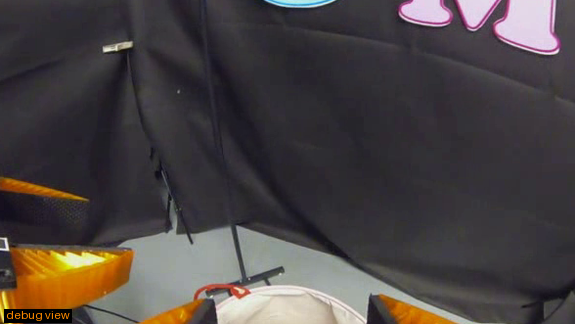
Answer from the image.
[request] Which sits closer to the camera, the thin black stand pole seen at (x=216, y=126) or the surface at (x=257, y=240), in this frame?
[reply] the thin black stand pole seen at (x=216, y=126)
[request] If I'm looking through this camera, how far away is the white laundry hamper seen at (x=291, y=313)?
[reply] approx. 69.2 centimetres
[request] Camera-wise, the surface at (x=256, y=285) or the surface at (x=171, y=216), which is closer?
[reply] the surface at (x=256, y=285)
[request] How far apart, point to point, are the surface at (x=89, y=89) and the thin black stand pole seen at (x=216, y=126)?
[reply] approx. 54.5 centimetres
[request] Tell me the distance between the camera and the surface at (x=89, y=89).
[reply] approx. 87.2 centimetres
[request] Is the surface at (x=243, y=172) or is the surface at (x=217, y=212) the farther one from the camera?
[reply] the surface at (x=217, y=212)
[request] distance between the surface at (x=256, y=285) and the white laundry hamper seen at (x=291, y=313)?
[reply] approx. 45.9 centimetres
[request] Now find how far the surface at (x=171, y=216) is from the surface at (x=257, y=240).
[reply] approx. 41.2 centimetres
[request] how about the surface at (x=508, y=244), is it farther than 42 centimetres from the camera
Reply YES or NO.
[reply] YES
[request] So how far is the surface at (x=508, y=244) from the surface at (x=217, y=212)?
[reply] approx. 112.5 centimetres
